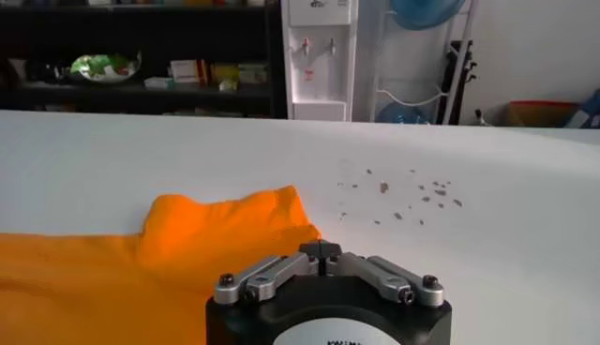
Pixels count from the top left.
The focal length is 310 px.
Of the point at (x=351, y=54) and the point at (x=121, y=82), the one with the larger depth is the point at (x=121, y=82).
The distance between the lens and the orange cloth at (x=215, y=230) is 10.8 in.
The point at (x=23, y=98) is at a depth of 63.3 in.
Seen from the camera, the point at (x=190, y=72) lies further off than the point at (x=43, y=196) by about 52.0 in.
Comparing the point at (x=337, y=235) with the point at (x=301, y=132), the nearer to the camera is the point at (x=337, y=235).
